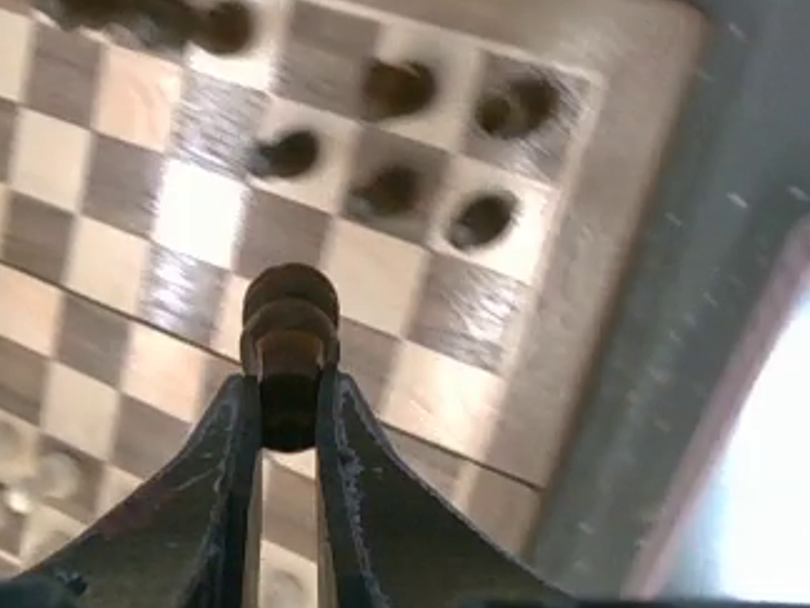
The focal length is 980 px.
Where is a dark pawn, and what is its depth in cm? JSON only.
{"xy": [483, 218], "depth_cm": 28.0}
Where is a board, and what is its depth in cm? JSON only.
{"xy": [56, 223], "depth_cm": 34.5}
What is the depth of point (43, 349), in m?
0.358
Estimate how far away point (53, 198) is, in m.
0.343
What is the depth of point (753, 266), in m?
0.281
